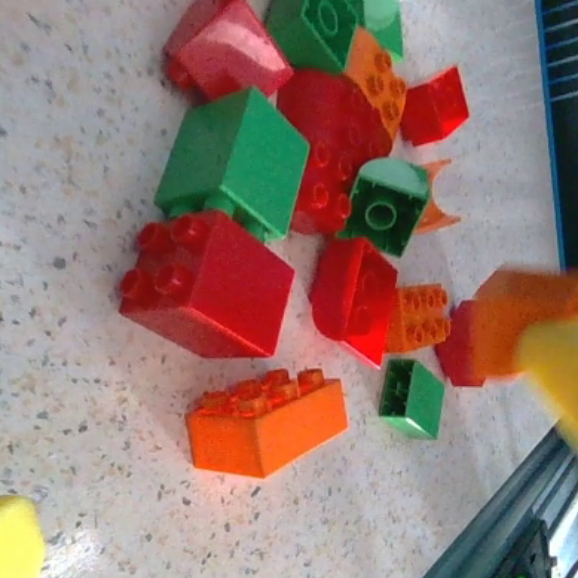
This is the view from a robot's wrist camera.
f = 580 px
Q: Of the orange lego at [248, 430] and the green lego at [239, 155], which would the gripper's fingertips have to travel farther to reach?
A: the green lego
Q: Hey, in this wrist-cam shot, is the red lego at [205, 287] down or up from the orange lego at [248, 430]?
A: up
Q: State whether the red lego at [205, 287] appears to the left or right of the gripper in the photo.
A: left
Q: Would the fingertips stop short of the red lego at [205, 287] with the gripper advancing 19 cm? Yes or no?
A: no
